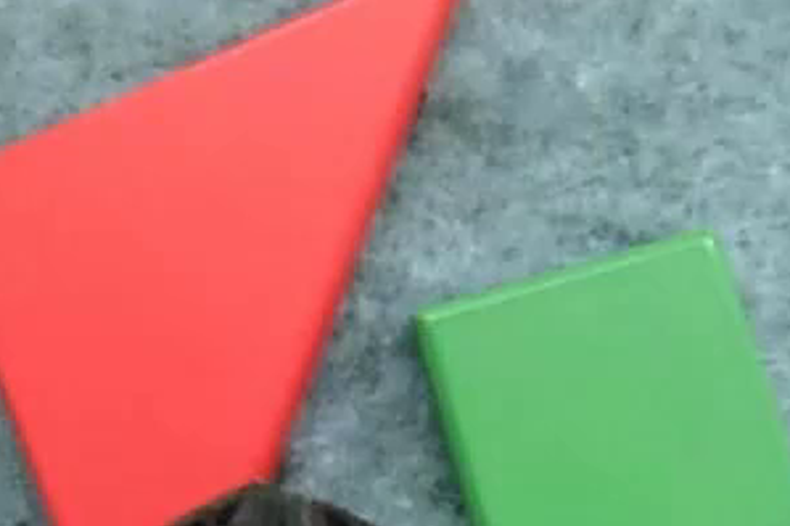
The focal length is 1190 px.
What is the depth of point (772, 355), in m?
0.137
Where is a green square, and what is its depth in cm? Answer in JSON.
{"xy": [611, 418], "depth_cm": 12.7}
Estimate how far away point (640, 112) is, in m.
0.142
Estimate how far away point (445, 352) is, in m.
0.129
